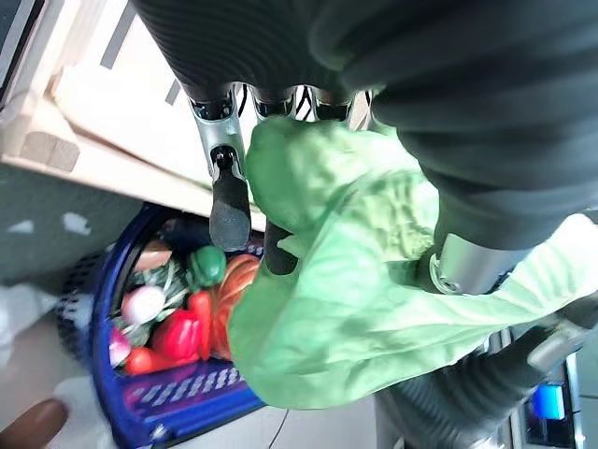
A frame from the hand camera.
range to pixel [461, 150] - 51 millimetres.
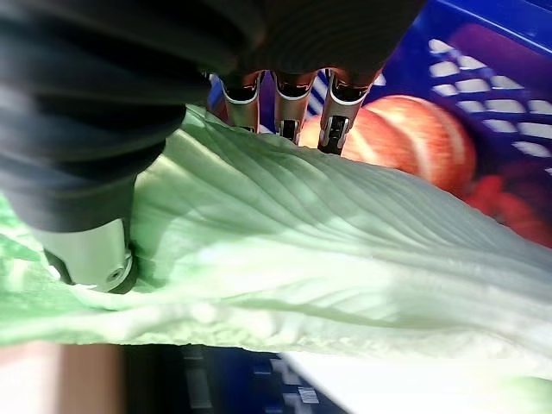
range to pixel [426, 170] - 217 millimetres.
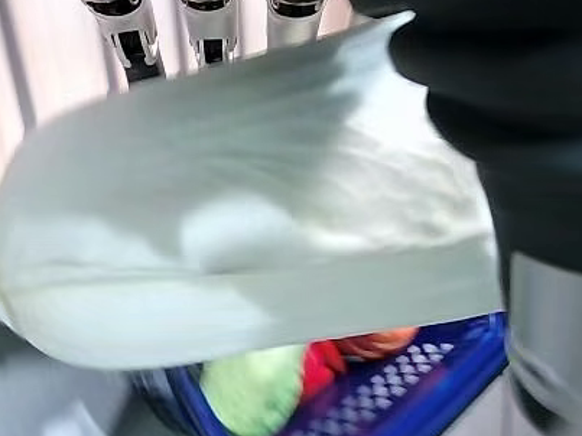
range to pixel [244, 159] - 119 millimetres.
